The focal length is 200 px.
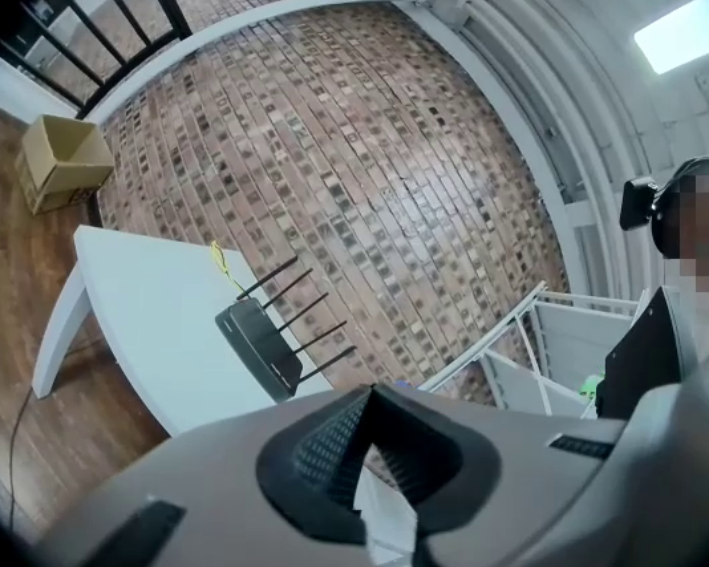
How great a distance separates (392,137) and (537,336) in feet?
4.69

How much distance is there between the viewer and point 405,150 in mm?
830

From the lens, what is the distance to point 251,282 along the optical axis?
731 mm

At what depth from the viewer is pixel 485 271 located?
0.92 m

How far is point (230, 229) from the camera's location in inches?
29.97

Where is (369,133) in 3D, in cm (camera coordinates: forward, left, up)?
(80.4, -6.0, 70.2)

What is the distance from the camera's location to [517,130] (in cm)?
90.4

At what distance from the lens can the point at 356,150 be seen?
0.80 meters

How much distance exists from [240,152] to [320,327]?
2.796 ft

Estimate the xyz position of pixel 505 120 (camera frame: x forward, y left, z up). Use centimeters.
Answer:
(88.8, -97.6, 109.6)

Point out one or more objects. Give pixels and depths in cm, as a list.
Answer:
- router [260, 349]: 43.7 cm

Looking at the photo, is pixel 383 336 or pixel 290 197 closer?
pixel 290 197

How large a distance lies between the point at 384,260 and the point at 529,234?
958 millimetres

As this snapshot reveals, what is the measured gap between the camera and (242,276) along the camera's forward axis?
670 millimetres

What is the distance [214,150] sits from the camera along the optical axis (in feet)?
2.37

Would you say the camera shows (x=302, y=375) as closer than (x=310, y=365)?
Yes

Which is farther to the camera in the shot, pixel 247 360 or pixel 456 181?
pixel 456 181

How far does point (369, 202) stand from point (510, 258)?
2.777ft
